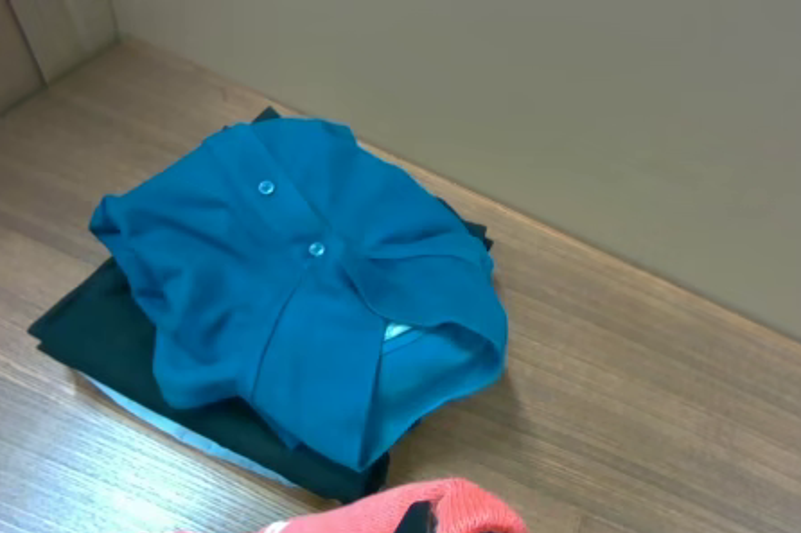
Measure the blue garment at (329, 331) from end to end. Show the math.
Real size ≈ 26.4 cm
Opposite edges: (216, 135), (394, 443)
Size in pixels = √((394 - 216)² + (443 - 135)²) = 356 px
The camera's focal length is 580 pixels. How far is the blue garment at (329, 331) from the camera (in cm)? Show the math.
Depth = focal length · real size / size in pixels = 580 · 26.4 / 356 = 43.0 cm
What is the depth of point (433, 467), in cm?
45.3
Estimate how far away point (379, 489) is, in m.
0.443
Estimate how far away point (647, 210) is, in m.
0.567
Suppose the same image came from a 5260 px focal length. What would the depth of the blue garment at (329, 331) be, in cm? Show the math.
Depth = focal length · real size / size in pixels = 5260 · 26.4 / 356 = 390.1 cm
